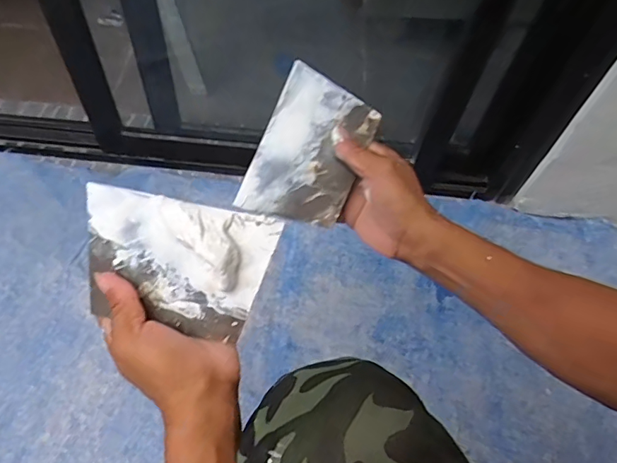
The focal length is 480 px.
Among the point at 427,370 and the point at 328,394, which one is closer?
the point at 328,394

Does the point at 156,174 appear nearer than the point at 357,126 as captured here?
No

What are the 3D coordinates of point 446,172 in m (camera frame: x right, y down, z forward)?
(0.264, -0.115, 0.956)

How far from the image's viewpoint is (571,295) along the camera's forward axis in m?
0.442

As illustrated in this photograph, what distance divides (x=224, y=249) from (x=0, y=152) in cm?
83.7

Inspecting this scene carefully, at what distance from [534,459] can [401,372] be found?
8.49 inches

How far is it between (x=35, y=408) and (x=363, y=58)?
1291mm

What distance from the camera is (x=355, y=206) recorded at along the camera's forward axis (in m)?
0.483

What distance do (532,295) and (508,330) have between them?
4.3 centimetres

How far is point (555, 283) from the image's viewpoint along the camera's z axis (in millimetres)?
446

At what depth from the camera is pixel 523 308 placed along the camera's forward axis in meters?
0.444

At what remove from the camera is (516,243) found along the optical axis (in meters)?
0.919

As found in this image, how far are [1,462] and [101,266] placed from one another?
1.623ft

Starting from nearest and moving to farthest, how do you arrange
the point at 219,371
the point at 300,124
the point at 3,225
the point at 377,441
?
the point at 377,441, the point at 219,371, the point at 300,124, the point at 3,225

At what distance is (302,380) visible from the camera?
30.6 cm

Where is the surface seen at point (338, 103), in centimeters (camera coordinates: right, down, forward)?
(2.9, -12.6, 47.9)

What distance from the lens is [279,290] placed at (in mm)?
819

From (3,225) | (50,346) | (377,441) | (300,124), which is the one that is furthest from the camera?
(3,225)

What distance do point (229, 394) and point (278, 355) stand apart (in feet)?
1.385

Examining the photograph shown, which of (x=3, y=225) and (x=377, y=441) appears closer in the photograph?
(x=377, y=441)

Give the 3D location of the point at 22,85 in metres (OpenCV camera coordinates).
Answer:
(-0.822, -0.420, 1.322)

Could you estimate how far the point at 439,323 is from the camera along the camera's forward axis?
0.802m

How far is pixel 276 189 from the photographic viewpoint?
47.3 centimetres
